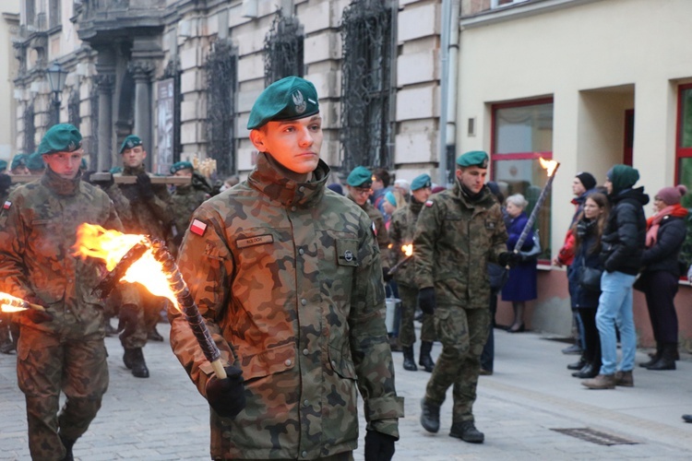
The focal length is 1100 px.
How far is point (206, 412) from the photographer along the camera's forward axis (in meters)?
7.96

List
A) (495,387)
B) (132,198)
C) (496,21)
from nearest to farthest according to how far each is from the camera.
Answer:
(495,387) < (132,198) < (496,21)

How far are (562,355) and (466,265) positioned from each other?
4408 millimetres

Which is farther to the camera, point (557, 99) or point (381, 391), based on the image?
point (557, 99)

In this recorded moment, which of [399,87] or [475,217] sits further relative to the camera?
[399,87]

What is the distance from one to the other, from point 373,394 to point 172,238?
331 inches

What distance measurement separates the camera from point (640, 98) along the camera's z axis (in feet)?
38.6

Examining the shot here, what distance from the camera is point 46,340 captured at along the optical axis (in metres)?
5.72

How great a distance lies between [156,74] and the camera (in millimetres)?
26328

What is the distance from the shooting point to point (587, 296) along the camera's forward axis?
10.0 m

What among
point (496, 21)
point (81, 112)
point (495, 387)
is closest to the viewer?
point (495, 387)

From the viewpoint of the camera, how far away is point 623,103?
1313 cm

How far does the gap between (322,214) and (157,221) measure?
26.1 ft

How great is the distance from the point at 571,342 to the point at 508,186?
9.47ft

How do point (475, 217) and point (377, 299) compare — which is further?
point (475, 217)

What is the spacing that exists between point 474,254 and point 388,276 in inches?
114

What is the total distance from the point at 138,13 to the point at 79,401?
21.5m

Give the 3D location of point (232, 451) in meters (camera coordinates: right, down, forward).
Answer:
(-0.36, 0.69, 3.45)

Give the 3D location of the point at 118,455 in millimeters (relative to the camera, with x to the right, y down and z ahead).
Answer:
(-1371, 1355, 6652)

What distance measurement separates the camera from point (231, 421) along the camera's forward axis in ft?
11.3

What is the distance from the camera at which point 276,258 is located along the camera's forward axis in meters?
3.49

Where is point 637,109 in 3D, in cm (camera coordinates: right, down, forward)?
(311, -130, 1179)

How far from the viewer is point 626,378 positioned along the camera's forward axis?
9.52m
